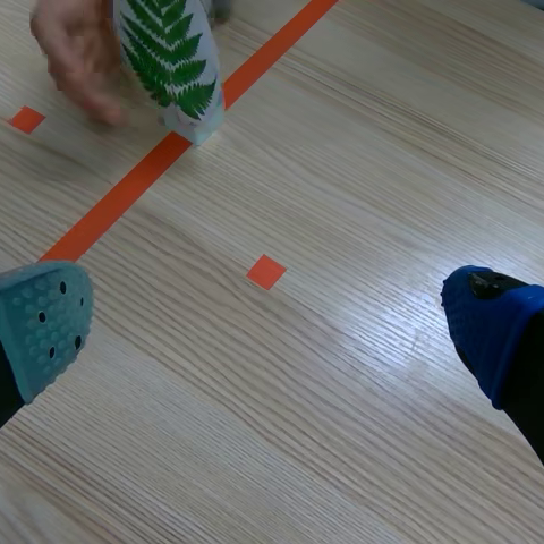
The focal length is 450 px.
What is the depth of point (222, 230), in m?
0.308
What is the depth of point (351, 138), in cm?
35.2
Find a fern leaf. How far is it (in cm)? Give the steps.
Location: (194, 99)
Edges: (183, 111), (205, 84)
Size in pixels = √((205 − 183)² + (111 − 84)²) = 35 px
Physical size ≈ 2.3 cm
Depth = focal length × physical size ÷ size in pixels = 450 × 2.3 ÷ 35 = 29.6 cm
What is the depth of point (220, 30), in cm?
38.9
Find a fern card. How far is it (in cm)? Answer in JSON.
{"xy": [163, 34], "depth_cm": 25.8}
